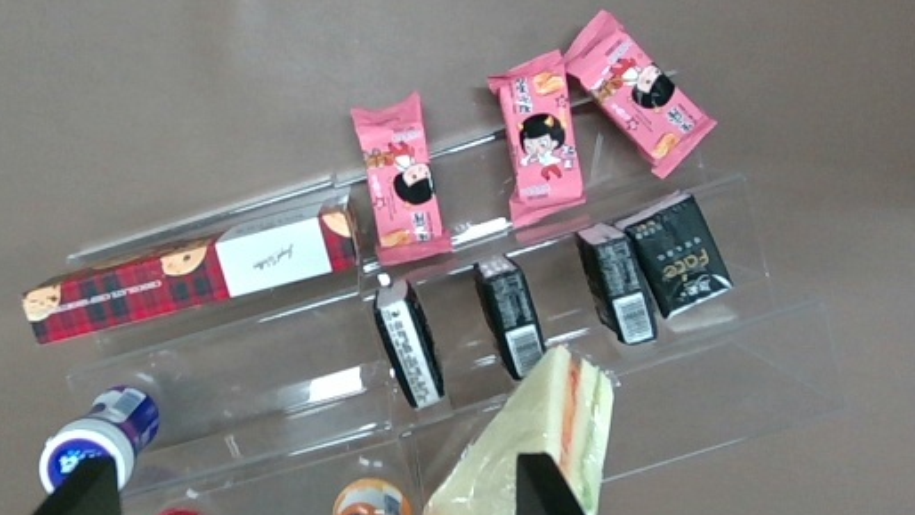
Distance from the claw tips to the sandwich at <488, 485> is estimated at 27.7cm.
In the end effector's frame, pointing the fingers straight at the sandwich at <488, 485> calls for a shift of 8.0cm to the right and 13.0cm down.
